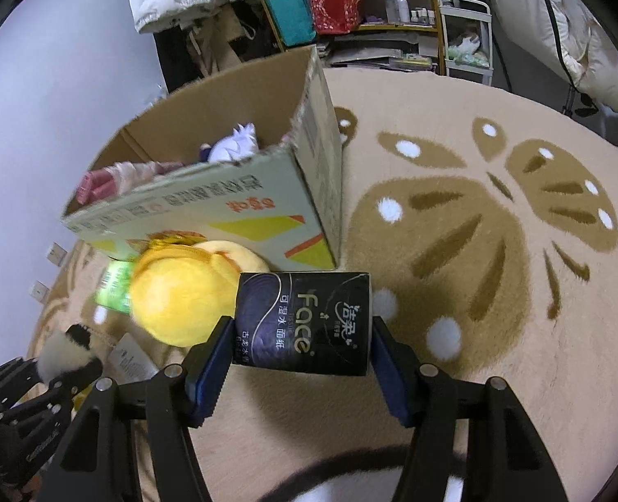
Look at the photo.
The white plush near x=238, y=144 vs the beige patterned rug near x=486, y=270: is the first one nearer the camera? no
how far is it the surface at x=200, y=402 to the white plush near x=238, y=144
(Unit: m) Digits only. 0.205
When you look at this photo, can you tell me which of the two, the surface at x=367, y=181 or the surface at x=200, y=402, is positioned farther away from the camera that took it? surface at x=367, y=181
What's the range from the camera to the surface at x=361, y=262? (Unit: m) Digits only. 0.179
